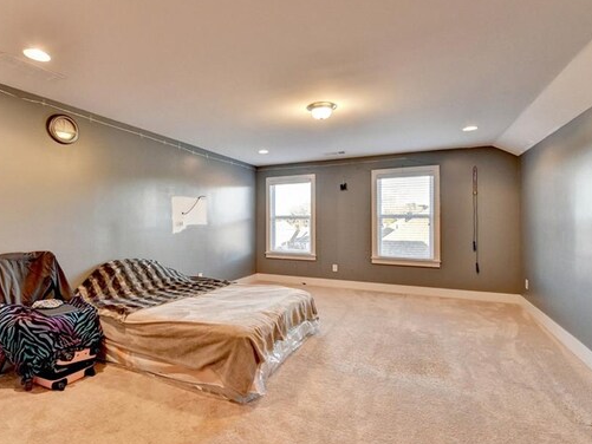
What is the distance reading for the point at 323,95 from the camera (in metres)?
3.01

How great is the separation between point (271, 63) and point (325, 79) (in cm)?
52

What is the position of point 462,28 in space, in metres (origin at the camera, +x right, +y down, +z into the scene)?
(0.98, -1.15, 2.04)

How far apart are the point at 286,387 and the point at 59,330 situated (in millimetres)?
1702

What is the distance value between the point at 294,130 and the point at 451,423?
3.28 m

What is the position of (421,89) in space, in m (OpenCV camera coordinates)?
(1.07, -1.15, 2.94)

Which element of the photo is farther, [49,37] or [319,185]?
[319,185]

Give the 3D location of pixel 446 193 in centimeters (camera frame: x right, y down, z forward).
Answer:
(235, -46, 544)

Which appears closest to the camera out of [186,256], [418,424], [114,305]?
[418,424]

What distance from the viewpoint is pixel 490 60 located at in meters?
2.46

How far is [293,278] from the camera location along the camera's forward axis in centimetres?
637

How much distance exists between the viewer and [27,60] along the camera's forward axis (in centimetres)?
221

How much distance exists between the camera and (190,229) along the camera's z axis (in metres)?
4.83

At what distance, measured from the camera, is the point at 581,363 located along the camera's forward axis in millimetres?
3042

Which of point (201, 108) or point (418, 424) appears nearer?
point (418, 424)

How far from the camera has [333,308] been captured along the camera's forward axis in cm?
461

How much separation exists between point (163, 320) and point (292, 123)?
2540 mm

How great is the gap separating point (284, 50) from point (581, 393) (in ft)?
10.3

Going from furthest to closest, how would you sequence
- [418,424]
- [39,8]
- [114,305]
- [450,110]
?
[450,110] → [114,305] → [418,424] → [39,8]

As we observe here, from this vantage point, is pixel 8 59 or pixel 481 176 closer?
pixel 8 59

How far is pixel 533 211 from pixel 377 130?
2272mm

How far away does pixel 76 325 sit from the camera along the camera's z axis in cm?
239

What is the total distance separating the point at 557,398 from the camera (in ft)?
7.95
